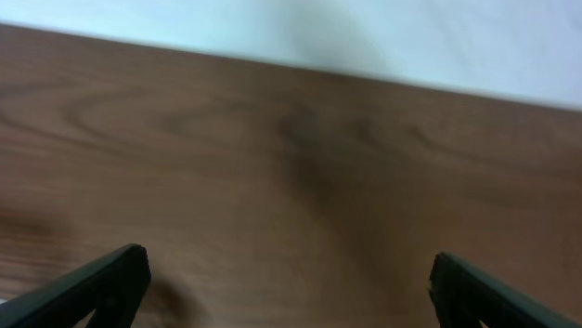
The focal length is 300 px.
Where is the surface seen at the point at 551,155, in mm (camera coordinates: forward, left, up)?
(423, -365, 12)

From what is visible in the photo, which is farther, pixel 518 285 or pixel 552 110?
pixel 552 110

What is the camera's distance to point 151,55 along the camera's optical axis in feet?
1.245

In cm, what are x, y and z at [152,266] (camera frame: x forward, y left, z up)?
(29.7, 13.8, -10.2)

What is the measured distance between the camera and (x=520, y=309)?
0.204 ft

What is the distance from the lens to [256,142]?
1.185 ft

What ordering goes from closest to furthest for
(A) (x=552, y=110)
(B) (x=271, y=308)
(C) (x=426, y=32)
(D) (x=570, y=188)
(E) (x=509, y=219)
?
(B) (x=271, y=308)
(C) (x=426, y=32)
(E) (x=509, y=219)
(D) (x=570, y=188)
(A) (x=552, y=110)

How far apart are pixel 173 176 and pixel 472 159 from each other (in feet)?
1.238

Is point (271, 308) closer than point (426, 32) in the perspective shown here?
Yes

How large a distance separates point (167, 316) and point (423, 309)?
263 millimetres

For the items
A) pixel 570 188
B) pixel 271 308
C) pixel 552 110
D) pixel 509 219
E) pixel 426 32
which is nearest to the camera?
pixel 271 308

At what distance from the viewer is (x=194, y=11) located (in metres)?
0.330

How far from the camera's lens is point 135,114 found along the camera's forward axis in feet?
1.147

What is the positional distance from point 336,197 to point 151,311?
8.77 inches

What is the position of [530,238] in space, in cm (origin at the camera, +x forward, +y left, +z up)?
(37.3, -29.5, -9.2)

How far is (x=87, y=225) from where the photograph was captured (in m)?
0.301

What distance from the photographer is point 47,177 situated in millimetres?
311

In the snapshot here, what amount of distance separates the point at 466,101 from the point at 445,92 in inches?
1.32

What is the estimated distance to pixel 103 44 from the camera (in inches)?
14.76

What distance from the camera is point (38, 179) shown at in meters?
0.308

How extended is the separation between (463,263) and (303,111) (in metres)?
0.317

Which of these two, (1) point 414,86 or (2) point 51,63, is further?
(1) point 414,86

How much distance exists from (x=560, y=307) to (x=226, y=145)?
426mm
